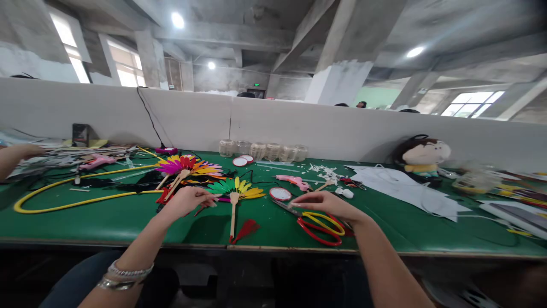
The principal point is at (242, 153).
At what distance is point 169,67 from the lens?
5.59 metres

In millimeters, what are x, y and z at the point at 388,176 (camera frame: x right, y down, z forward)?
(735, 154, 678)

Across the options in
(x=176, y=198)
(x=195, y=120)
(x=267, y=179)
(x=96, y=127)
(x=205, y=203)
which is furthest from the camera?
(x=96, y=127)

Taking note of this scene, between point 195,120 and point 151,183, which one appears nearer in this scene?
point 151,183

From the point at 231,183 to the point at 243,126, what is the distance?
16.16 inches

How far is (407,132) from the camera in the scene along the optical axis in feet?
2.49

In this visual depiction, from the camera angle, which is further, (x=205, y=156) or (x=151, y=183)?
(x=205, y=156)

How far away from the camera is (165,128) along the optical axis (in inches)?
28.75

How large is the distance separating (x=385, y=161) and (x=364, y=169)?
34.4 cm

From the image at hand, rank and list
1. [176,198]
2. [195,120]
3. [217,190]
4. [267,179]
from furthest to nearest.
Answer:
[195,120] > [267,179] > [217,190] > [176,198]

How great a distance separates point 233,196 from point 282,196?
6.50 inches

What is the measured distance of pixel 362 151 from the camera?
33.01 inches

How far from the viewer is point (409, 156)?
0.74 m

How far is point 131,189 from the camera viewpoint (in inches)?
16.87

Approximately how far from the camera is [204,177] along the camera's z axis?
1.706ft

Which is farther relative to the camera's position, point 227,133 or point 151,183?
point 227,133

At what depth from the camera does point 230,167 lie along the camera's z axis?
628 millimetres

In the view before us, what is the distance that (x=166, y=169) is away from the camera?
50.6 cm

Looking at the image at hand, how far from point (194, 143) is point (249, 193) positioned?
0.52 meters

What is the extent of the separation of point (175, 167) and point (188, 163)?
0.05 metres

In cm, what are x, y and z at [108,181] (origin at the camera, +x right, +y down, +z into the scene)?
(-46.2, 12.5, 46.1)

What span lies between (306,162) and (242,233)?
630 millimetres

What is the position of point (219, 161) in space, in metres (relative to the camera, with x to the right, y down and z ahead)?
(-0.122, 0.053, 0.691)
